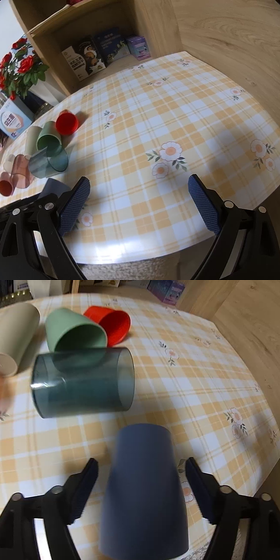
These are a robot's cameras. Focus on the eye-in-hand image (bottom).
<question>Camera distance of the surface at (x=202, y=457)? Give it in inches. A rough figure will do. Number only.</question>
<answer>8</answer>
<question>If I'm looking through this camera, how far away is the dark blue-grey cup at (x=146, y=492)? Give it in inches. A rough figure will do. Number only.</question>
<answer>3</answer>
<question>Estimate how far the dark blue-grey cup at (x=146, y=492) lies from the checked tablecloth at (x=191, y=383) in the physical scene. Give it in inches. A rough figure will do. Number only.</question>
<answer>9</answer>
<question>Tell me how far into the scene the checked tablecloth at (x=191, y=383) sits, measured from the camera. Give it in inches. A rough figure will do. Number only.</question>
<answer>10</answer>
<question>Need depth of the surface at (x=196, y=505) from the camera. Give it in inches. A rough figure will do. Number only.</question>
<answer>6</answer>
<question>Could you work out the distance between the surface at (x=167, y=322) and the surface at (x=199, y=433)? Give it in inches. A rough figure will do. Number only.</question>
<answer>12</answer>
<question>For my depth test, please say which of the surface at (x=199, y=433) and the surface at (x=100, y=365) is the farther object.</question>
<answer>surface at (x=199, y=433)</answer>
